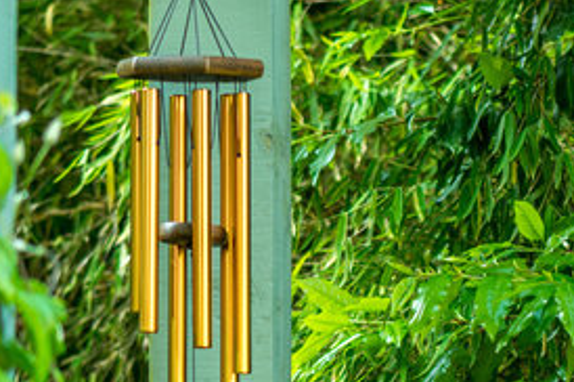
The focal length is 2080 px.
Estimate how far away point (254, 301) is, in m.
1.549
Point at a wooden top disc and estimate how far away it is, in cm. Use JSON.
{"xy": [189, 68], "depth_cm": 148.8}
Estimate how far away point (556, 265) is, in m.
1.524
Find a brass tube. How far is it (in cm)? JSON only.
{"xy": [177, 259], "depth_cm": 151.1}
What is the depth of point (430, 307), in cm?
152.9
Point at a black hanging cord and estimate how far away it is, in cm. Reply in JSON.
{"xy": [193, 19], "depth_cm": 156.6}
